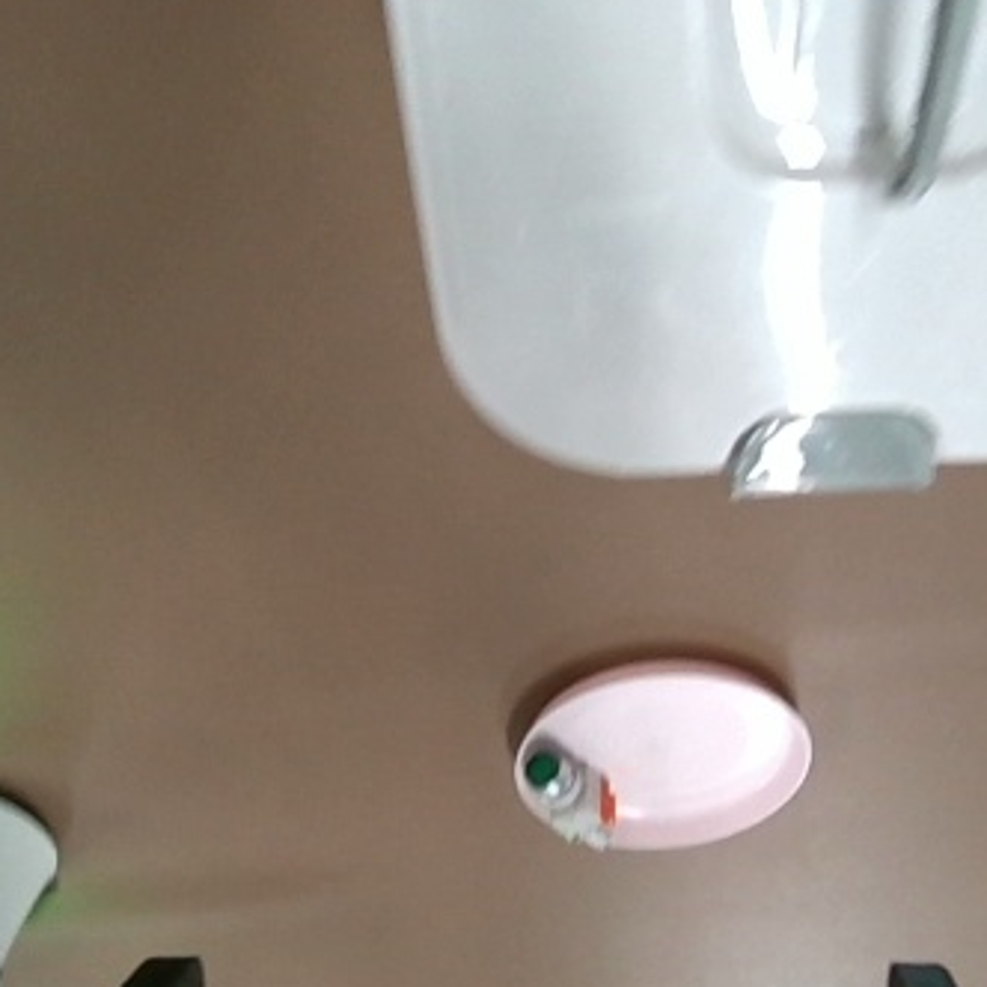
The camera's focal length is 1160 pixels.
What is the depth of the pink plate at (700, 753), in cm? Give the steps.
Real span ≈ 18.0 cm
Edge pixels: (518, 755), (810, 755)
Apparent span = 810 - 518 = 292 px
Depth = focal length × real span / apparent span = 1160 × 18.0 / 292 = 71.5 cm
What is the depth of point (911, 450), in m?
0.357
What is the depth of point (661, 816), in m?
0.767
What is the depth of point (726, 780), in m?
0.743
